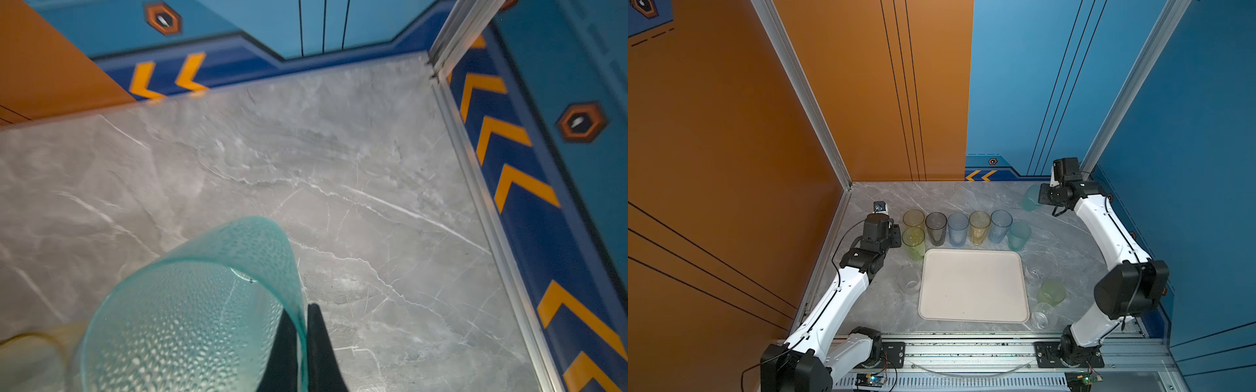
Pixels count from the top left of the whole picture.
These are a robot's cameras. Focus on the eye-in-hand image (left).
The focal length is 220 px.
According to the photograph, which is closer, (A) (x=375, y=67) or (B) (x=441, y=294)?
(B) (x=441, y=294)

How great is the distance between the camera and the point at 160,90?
1.338ft

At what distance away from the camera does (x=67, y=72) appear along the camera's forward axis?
1.129 ft

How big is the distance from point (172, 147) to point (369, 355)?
0.421 meters

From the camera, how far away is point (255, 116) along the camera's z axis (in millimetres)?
384

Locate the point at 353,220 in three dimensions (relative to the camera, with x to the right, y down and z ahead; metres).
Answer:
(0.071, 0.044, 0.335)

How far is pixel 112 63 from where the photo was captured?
13.52 inches

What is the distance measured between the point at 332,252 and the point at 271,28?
1.085ft

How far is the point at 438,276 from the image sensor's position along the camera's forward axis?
0.312 meters

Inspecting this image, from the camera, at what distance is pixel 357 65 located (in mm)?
403

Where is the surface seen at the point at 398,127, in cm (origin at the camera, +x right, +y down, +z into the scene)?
(15.4, -9.7, 37.0)

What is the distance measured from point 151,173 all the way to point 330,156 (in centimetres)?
29.7

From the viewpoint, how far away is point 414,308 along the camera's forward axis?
30.3cm

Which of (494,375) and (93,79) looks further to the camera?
(93,79)

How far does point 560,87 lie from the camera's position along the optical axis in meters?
0.266

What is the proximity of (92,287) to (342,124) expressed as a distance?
0.446m

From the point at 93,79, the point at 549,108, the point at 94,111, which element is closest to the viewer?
the point at 549,108
